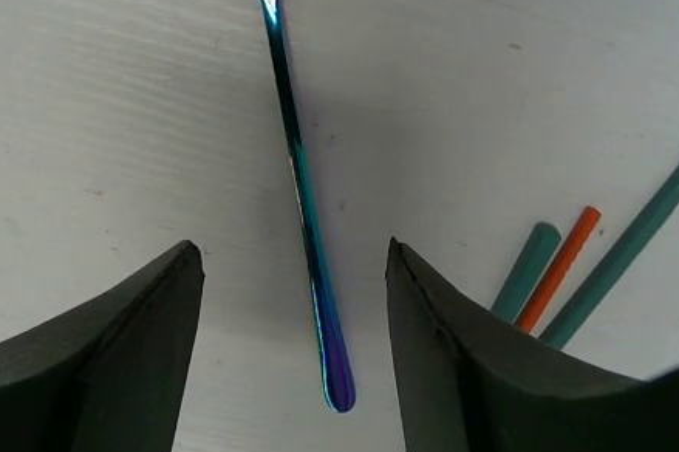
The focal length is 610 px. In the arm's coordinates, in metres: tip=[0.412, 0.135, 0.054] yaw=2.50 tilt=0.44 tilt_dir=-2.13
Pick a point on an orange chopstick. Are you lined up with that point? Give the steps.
Orange chopstick: pixel (588, 220)
Spot straight below the gripper: (304, 185)
Offset right in the image: about 0.089 m
Offset up in the image: about -0.010 m
Image right, in the arm's axes = (cos(yaw), sin(yaw)) = (cos(2.50), sin(2.50)) = (-0.801, 0.598)
Image up, in the arm's axes = (-sin(yaw), cos(yaw)) = (-0.598, -0.801)
Move = offset right * image right + offset up * image up = 0.089 * (-0.801, 0.598) + (-0.010) * (-0.598, -0.801) = (-0.065, 0.061) m
Target = tip + move = (0.412, 0.135) + (-0.065, 0.061) = (0.347, 0.196) m
Distance to move = sqrt((-0.065)^2 + 0.061^2) = 0.089 m
Lined up (within 0.02 m)? 0.089 >= 0.02, so no
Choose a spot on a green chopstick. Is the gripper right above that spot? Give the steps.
Green chopstick: pixel (644, 228)
Spot straight below the gripper: (304, 185)
Offset right in the image: about 0.107 m
Offset up in the image: about -0.013 m
Image right, in the arm's axes = (cos(yaw), sin(yaw)) = (cos(2.50), sin(2.50)) = (-0.801, 0.598)
Image up, in the arm's axes = (-sin(yaw), cos(yaw)) = (-0.598, -0.801)
Move = offset right * image right + offset up * image up = 0.107 * (-0.801, 0.598) + (-0.013) * (-0.598, -0.801) = (-0.078, 0.074) m
Target = tip + move = (0.412, 0.135) + (-0.078, 0.074) = (0.334, 0.209) m
Distance to move = sqrt((-0.078)^2 + 0.074^2) = 0.108 m
Lined up (within 0.02 m)? 0.108 >= 0.02, so no
